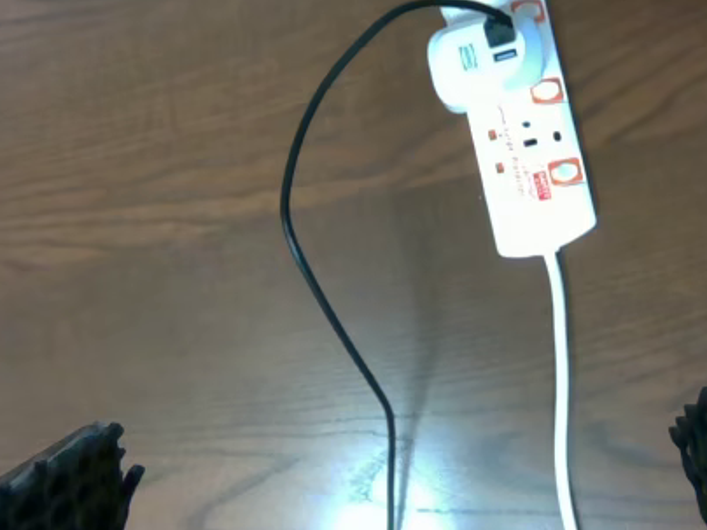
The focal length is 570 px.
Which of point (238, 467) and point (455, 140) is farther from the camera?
point (238, 467)

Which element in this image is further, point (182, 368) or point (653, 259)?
point (182, 368)

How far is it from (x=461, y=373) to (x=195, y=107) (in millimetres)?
288

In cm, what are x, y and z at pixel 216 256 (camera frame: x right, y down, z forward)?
(-10.6, -0.7, 44.7)

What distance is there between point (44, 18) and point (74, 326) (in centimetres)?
26.2

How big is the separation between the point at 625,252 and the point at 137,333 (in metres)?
0.373

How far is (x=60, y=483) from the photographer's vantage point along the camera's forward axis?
0.082 meters

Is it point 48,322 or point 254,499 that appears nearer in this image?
point 254,499

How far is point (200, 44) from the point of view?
44.8 centimetres

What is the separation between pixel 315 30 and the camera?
42.3cm

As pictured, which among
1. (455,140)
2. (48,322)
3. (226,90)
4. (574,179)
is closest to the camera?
(574,179)

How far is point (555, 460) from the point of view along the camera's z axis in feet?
1.258

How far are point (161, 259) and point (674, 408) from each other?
38.8cm

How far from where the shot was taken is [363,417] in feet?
1.374

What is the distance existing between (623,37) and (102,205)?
415 mm

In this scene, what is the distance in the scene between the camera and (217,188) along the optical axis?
44.6 cm

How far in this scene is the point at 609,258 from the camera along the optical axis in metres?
0.372

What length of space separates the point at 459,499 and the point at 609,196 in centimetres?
23.4

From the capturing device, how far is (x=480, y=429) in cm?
39.7

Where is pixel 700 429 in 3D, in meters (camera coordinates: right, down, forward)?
(0.055, 0.026, 0.088)

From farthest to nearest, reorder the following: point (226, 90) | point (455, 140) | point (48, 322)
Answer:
point (48, 322)
point (226, 90)
point (455, 140)

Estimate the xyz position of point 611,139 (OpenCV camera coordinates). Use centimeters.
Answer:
(17.4, -8.5, 37.1)

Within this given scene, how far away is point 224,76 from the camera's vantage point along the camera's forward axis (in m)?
0.443
